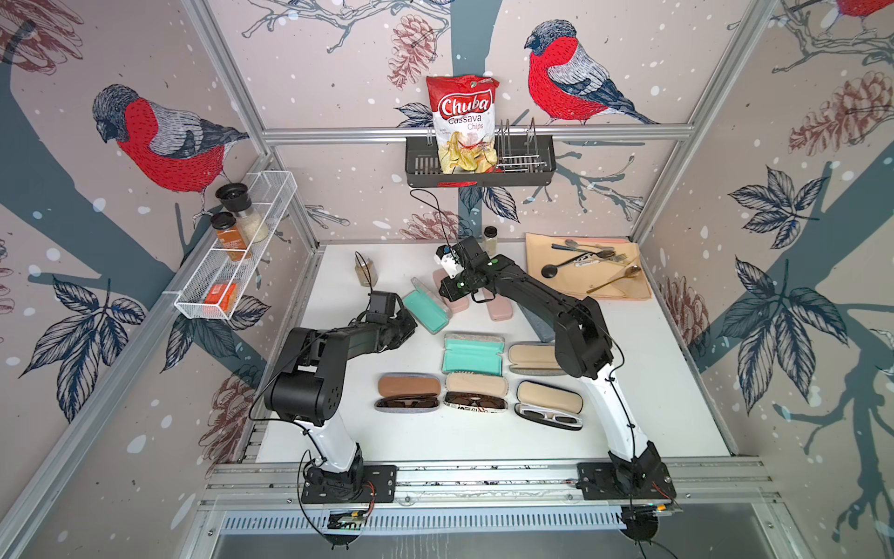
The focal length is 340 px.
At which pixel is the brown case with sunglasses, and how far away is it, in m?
(402, 391), 0.894 m
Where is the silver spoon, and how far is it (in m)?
(569, 242), 1.209 m
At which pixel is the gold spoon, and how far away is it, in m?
(633, 270), 1.112 m
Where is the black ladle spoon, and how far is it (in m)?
(549, 270), 1.140 m
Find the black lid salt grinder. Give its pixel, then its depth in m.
(233, 197), 0.728 m
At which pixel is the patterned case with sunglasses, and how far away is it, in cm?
(476, 391), 86.4 cm
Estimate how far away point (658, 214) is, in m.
1.151
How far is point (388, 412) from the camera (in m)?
0.810
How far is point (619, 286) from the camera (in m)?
1.097
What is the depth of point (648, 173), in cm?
110.0
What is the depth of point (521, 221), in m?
1.240
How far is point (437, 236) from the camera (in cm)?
126.7
